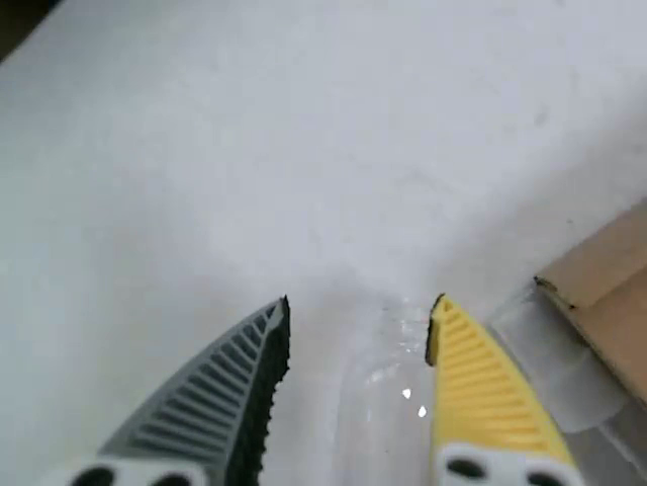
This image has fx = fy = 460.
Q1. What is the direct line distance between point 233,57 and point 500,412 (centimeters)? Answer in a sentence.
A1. They're about 19.0 centimetres apart.

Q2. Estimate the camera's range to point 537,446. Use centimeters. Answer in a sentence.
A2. It's 8.1 centimetres away.

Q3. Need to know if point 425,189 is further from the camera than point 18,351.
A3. no

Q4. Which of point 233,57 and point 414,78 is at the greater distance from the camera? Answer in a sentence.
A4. Point 233,57 is deeper.

